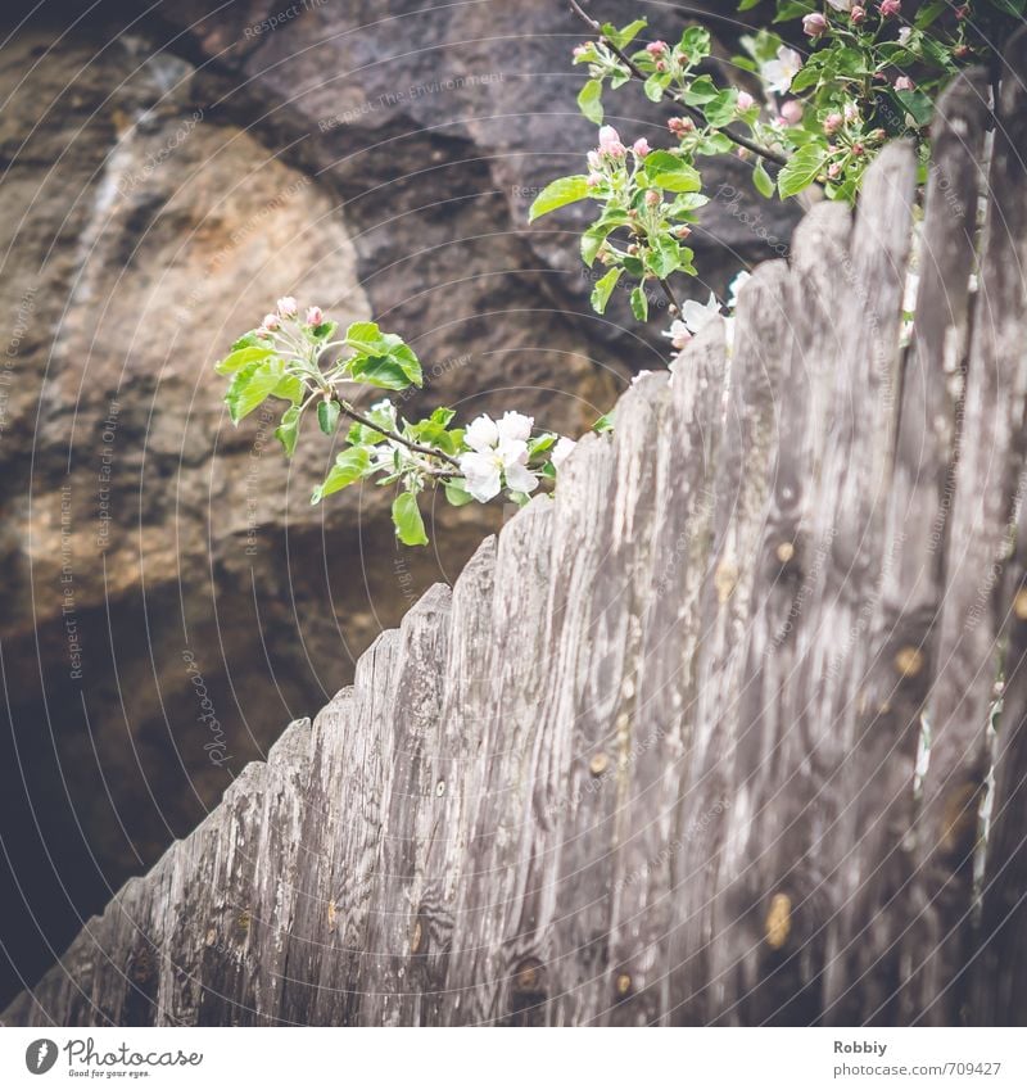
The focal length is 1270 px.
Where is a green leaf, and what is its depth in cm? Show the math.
Location: (378, 372)
Edge pixels: (347, 363), (410, 381)
Size in pixels = √((410 - 347)² + (381 - 363)²) = 66 px
Actual size ≈ 3.6 cm
Distance = focal length · actual size / size in pixels = 1270 · 3.6 / 66 = 69.3 cm
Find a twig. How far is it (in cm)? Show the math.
Location: (392, 434)
Edge pixels: (331, 396), (458, 467)
Size in pixels = √((458 - 331)² + (467 - 396)²) = 145 px
Actual size ≈ 8.4 cm
Distance = focal length · actual size / size in pixels = 1270 · 8.4 / 145 = 73.6 cm
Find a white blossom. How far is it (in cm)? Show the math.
Location: (497, 456)
Edge pixels: (487, 502), (507, 412)
Size in pixels = √((507 - 487)² + (502 - 412)²) = 92 px
Actual size ≈ 5.2 cm
Distance = focal length · actual size / size in pixels = 1270 · 5.2 / 92 = 71.8 cm
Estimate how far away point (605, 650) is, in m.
0.63
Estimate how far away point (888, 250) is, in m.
0.57
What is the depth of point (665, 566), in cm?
61.2
